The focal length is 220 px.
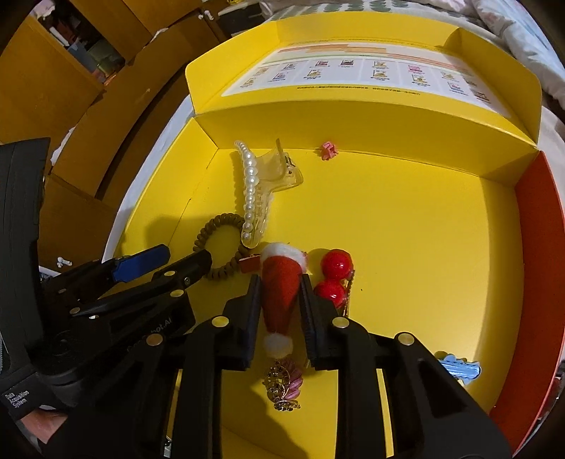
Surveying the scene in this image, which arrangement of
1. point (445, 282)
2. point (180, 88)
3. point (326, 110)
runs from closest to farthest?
point (445, 282) → point (326, 110) → point (180, 88)

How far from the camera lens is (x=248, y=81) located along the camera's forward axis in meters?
0.200

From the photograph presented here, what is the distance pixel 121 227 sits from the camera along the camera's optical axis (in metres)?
0.254

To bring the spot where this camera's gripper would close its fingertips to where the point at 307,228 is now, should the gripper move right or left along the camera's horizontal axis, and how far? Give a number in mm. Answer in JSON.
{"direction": "right", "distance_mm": 19}

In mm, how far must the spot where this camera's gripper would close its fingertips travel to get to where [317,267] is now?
29

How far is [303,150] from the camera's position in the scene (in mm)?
191

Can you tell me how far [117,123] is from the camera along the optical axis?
0.584 meters

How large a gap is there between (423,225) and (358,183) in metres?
0.059

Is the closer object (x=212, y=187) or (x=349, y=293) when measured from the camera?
(x=349, y=293)

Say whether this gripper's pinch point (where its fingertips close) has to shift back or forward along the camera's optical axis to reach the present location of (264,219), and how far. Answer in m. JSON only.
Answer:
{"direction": "forward", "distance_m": 0.024}

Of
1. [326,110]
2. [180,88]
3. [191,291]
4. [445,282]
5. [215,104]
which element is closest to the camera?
[445,282]

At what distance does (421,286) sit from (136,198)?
335 mm

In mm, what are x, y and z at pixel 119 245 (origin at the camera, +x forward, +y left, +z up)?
(153, 139, -17)

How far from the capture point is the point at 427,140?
4.97 inches

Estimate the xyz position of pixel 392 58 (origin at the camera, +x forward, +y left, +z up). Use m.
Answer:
(0.159, -0.121, 0.181)

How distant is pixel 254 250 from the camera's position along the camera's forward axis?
0.522 feet

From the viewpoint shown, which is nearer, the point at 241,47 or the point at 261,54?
the point at 241,47

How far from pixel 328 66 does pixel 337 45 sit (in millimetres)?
109

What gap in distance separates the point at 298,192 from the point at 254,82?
131 millimetres

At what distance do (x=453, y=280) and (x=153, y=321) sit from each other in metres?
0.164

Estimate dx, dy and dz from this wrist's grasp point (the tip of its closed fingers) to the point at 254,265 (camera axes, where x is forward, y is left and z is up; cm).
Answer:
(1.6, 1.8, 1.0)

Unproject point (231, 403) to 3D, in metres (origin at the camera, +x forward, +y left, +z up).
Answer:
(0.116, 0.034, -0.127)

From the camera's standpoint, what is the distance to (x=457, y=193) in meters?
0.125

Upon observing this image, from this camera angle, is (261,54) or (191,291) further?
(261,54)

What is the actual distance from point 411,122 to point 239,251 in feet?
0.524

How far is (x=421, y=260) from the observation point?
0.118m

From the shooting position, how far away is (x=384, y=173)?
0.504 ft
